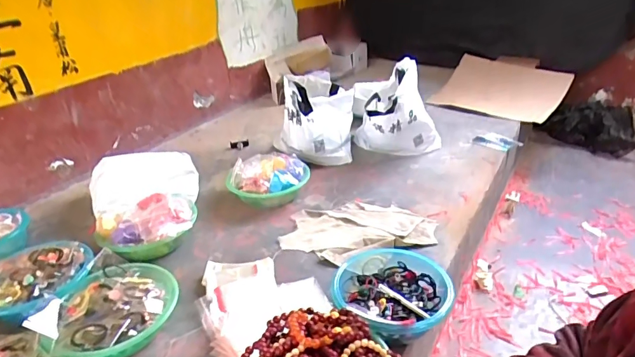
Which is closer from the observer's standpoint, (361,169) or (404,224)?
(404,224)

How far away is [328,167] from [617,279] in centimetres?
87.4

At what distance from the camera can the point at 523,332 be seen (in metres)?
1.038

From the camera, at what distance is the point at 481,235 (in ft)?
4.653

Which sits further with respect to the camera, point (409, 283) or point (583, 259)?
point (583, 259)

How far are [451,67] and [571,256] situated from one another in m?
1.614

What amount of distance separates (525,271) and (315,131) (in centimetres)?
76.1

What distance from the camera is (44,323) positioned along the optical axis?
0.777 meters

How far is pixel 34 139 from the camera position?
4.360ft

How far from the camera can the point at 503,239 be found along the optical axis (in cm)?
137.4

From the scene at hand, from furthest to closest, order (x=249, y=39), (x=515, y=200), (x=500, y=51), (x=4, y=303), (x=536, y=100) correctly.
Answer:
(x=500, y=51), (x=249, y=39), (x=536, y=100), (x=515, y=200), (x=4, y=303)

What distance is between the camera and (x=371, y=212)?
120.0 cm

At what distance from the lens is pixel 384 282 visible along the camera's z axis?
881mm

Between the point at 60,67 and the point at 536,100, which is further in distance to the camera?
the point at 536,100

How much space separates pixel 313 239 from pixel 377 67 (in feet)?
6.424

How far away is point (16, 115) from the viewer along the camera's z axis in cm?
129.0

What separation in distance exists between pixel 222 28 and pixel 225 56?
0.402 ft

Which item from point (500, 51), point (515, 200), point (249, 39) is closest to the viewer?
point (515, 200)

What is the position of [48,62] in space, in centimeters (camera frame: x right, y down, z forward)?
(-83.5, -36.0, 135.7)

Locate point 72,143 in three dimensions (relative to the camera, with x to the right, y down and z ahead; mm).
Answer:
(-812, -115, 1450)

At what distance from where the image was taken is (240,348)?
76.8 cm

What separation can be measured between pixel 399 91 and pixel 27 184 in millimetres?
1173

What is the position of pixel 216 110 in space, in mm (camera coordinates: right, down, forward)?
(-464, -313, 2001)
